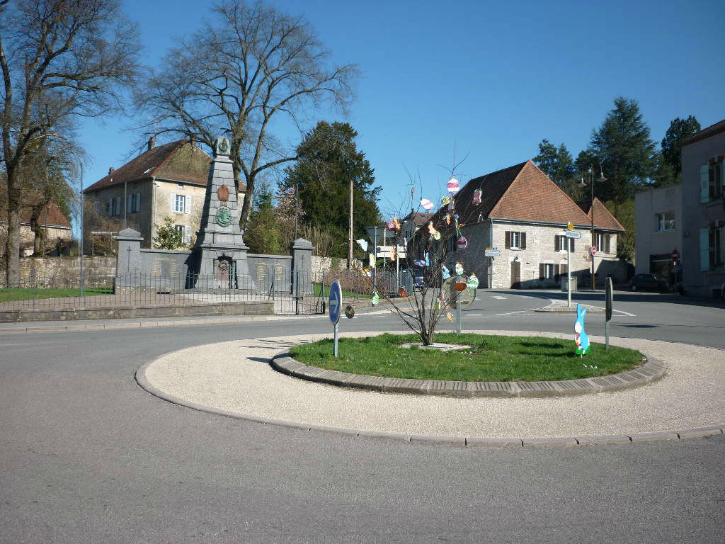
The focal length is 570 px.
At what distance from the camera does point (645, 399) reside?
21.1 feet

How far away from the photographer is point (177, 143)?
143ft

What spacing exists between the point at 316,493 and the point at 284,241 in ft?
125

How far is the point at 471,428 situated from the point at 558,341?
605 centimetres

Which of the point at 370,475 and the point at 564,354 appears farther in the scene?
the point at 564,354

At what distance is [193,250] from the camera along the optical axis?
28.9 m

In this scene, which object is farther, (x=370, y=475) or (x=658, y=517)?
(x=370, y=475)

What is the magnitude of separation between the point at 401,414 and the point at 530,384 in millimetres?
1764

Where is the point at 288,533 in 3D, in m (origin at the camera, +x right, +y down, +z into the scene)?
(-0.42, 1.49, 3.26)

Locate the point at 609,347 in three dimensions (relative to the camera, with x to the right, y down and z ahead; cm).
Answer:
(417, 127, 967)

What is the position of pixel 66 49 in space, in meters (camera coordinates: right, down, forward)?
(-14.66, -11.01, 28.47)

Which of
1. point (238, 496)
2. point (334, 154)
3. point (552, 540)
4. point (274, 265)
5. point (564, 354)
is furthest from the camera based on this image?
point (334, 154)

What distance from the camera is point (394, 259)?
10.4 metres

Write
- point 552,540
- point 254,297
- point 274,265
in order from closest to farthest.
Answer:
point 552,540, point 254,297, point 274,265

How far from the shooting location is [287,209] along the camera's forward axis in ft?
187

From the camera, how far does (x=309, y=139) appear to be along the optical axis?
36.8m

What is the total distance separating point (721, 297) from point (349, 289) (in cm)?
1996

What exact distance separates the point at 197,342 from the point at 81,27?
77.0ft

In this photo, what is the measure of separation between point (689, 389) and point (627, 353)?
187 centimetres

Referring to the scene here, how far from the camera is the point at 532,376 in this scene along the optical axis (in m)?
7.05

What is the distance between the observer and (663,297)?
33.0 meters

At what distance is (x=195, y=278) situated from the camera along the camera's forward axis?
27.2 m

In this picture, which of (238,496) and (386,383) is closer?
(238,496)
